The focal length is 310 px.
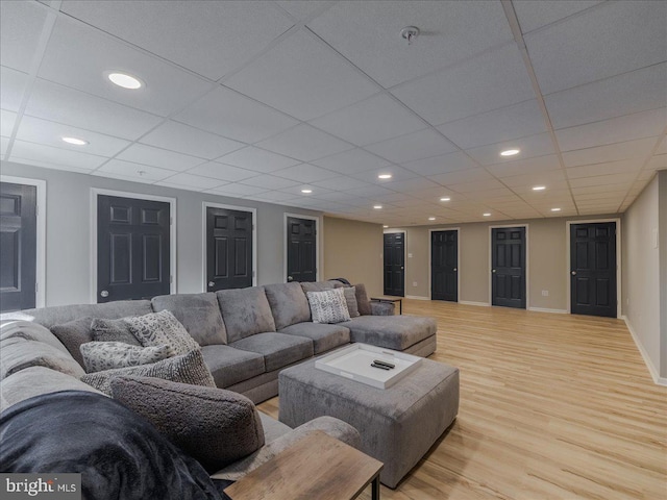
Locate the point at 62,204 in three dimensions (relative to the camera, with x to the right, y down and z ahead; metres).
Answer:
(-3.11, -0.52, 3.57)

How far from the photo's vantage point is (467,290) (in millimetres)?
8602

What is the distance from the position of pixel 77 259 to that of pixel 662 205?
6.49 meters

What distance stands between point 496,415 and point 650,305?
2807mm

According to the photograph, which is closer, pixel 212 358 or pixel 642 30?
pixel 642 30

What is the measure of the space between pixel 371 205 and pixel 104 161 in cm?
392

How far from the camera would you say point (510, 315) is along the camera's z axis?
22.8 ft

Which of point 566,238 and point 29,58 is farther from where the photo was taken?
point 566,238

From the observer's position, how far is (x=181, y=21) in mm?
1242

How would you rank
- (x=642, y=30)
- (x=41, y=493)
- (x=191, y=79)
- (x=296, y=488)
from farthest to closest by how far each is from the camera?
(x=191, y=79), (x=642, y=30), (x=296, y=488), (x=41, y=493)

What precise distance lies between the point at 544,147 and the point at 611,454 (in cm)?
230

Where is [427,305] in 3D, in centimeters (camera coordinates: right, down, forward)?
(250, 148, 827)

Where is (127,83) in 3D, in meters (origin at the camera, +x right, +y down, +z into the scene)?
(-1.13, -0.91, 1.70)

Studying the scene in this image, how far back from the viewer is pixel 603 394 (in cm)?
299

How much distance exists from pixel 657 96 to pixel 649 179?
2.68 m

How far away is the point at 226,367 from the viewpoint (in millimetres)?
2479

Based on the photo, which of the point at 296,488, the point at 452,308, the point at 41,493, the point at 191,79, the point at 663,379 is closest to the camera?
the point at 41,493

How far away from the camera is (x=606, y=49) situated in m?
1.36

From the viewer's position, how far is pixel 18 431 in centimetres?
66

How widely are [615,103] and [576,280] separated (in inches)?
261

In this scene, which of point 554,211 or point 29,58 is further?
point 554,211

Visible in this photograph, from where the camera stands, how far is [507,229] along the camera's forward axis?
7.98m

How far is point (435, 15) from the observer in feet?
3.93
